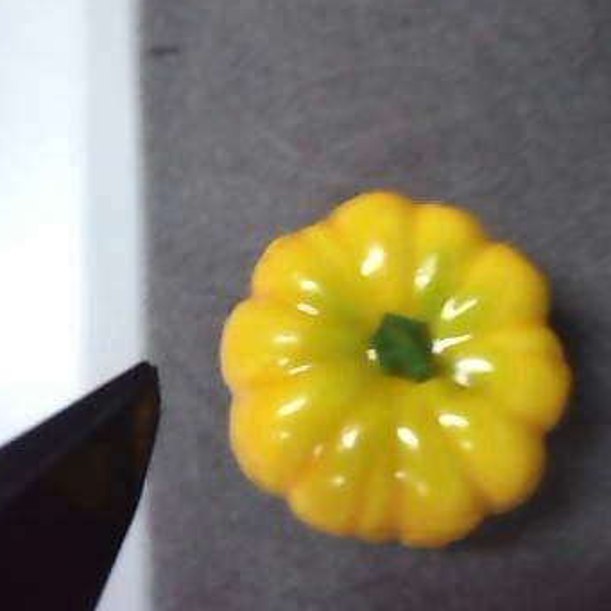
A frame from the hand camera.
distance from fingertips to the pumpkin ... 3 cm
